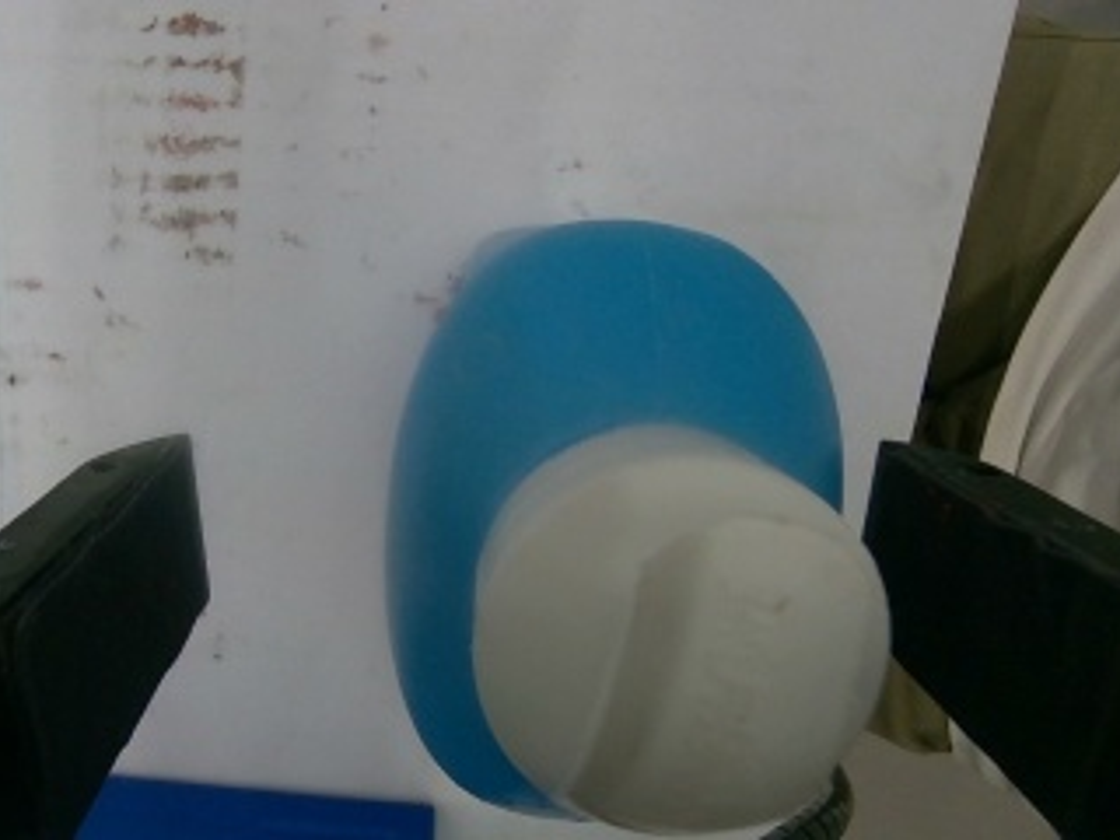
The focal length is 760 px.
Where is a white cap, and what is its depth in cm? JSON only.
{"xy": [680, 638], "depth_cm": 5.3}
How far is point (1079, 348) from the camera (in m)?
0.315
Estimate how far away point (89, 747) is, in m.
0.072
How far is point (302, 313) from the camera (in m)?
0.236
